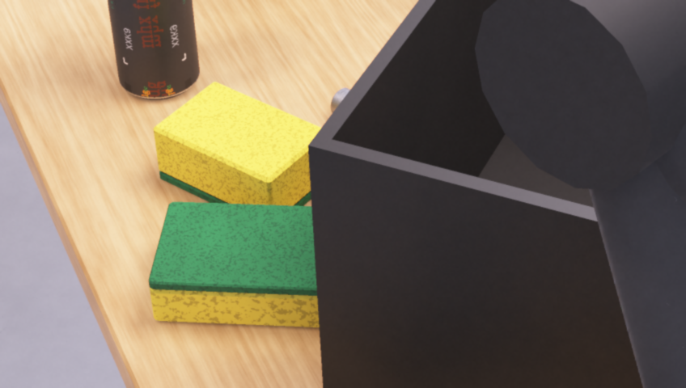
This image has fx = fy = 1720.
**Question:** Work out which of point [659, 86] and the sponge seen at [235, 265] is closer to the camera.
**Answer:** point [659, 86]

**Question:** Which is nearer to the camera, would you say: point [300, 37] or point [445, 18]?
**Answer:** point [445, 18]

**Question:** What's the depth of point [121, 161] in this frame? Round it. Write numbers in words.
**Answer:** one hundred six centimetres

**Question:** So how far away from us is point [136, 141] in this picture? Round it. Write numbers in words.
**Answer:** one hundred eight centimetres

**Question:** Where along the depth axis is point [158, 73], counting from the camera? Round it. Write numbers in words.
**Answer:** one hundred nine centimetres

